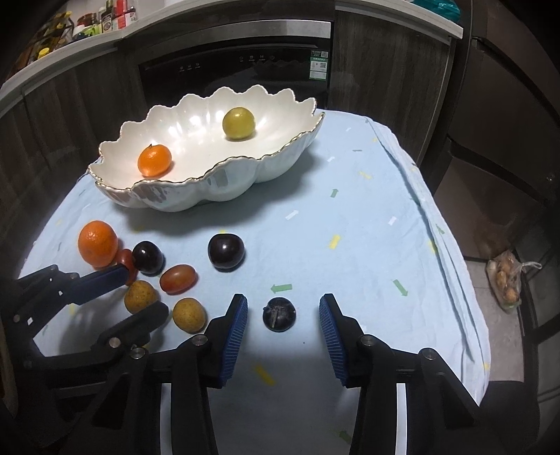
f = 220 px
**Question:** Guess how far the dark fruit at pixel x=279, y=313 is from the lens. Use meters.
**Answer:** Looks like 0.125 meters.

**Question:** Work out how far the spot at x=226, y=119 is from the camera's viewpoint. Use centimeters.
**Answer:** Around 25.4 centimeters.

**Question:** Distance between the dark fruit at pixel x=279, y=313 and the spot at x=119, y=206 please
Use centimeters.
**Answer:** Around 23.3 centimeters, point to point.

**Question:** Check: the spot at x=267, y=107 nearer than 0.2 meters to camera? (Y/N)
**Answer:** N.

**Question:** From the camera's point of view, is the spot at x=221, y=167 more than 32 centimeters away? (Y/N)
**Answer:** N.

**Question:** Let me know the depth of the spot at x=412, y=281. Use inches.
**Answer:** The spot at x=412, y=281 sits about 5.7 inches away.

